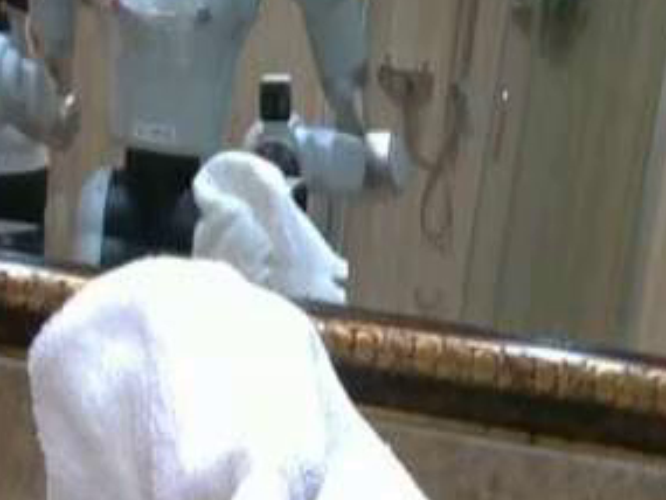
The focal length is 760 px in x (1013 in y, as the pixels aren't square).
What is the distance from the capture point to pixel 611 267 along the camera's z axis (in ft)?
7.212

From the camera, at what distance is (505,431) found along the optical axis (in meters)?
0.528

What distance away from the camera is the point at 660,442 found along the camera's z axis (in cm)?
53.6

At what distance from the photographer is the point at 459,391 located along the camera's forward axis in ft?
1.684

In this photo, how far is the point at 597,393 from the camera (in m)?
0.521
